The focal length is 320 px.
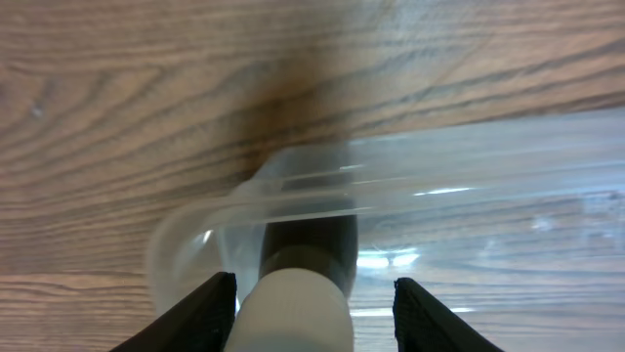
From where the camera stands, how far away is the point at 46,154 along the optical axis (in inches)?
7.17

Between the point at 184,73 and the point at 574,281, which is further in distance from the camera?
the point at 574,281

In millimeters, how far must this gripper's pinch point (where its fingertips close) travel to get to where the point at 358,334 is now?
137

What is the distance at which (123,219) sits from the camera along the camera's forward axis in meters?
0.192

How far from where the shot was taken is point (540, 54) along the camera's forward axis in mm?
150

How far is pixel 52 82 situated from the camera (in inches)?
6.64

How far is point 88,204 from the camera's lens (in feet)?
0.625

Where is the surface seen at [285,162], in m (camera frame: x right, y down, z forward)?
(-0.016, -0.008, 0.175)

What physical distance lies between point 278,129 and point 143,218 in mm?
101

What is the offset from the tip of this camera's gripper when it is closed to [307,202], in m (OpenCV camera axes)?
(-0.003, -0.019, 0.083)

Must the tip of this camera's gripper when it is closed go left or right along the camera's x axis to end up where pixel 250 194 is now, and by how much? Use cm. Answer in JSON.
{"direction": "left", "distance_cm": 3.5}

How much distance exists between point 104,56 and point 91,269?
13.5 centimetres

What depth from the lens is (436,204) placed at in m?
0.177

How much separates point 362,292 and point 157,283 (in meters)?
0.133

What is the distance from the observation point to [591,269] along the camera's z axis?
18.3cm

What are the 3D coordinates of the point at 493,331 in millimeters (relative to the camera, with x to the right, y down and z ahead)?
(115, 100, 202)

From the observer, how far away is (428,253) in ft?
0.613

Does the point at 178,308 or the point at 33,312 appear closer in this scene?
the point at 178,308

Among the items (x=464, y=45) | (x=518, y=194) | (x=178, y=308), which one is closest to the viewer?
(x=178, y=308)

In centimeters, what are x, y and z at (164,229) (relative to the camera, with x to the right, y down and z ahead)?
(-9.1, 3.2, 19.3)

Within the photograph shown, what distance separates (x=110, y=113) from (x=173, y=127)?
35 millimetres

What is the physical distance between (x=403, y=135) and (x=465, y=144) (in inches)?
1.28

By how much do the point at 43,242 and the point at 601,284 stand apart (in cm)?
34.4

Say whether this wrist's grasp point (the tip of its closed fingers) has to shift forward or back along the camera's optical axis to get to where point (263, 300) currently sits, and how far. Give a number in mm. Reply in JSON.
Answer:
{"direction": "back", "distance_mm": 21}

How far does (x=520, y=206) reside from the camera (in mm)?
174

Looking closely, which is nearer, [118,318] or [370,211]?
[370,211]

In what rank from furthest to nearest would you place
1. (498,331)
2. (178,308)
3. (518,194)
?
(498,331) > (518,194) > (178,308)
